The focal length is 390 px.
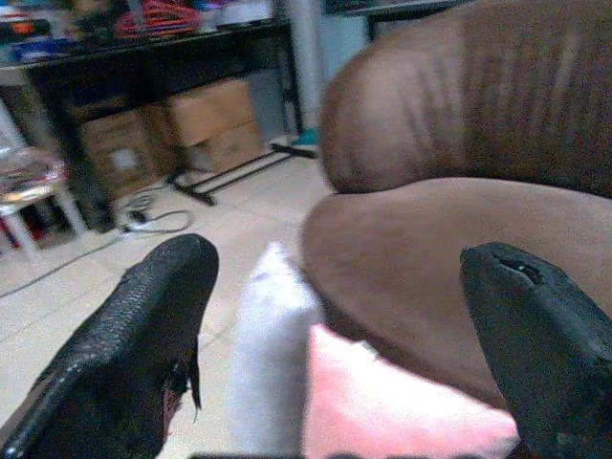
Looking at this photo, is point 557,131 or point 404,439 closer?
point 404,439

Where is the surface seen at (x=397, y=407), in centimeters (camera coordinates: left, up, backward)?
(-10.1, -20.5, -45.0)

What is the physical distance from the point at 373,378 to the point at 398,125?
540 millimetres

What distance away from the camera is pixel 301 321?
0.57m

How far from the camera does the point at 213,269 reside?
9.7 cm

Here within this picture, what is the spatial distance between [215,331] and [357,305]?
2.010 feet

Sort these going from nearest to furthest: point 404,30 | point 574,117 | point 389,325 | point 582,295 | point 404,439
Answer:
point 582,295 < point 404,439 < point 389,325 < point 574,117 < point 404,30

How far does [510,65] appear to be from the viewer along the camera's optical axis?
30.19 inches

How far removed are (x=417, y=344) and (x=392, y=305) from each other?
2.42 inches

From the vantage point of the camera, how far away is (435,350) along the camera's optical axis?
48.7 cm

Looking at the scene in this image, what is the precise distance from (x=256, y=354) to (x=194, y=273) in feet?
1.89

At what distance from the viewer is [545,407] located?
0.225 feet

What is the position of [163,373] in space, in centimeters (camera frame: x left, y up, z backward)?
(2.6, -2.6, -7.0)

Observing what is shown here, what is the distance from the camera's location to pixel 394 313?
0.53m

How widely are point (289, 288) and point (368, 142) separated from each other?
37.0cm

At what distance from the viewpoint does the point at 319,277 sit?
0.65 m

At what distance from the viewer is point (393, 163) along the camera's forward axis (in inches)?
33.17

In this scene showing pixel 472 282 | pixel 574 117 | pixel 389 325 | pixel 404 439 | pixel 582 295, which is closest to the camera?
pixel 582 295

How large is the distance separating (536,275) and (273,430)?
2.109ft

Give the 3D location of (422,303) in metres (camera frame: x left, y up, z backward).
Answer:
(-0.150, -0.097, -0.521)

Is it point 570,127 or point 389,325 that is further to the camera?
point 570,127

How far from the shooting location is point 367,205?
0.78 metres

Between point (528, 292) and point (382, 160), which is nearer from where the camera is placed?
point (528, 292)
